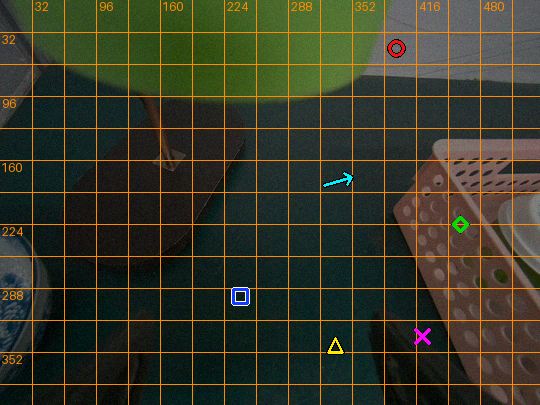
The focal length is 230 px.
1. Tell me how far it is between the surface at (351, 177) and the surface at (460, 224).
approximately 11.9cm
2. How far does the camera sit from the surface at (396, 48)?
approximately 37.7cm
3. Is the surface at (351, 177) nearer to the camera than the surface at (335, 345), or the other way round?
the surface at (335, 345)
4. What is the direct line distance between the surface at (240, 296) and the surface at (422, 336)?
approximately 15.1cm
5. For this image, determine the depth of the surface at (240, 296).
approximately 18.9cm
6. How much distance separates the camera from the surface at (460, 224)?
approximately 16.9cm
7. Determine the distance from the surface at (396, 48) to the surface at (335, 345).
approximately 42.6cm
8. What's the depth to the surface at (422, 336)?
approximately 19.1cm
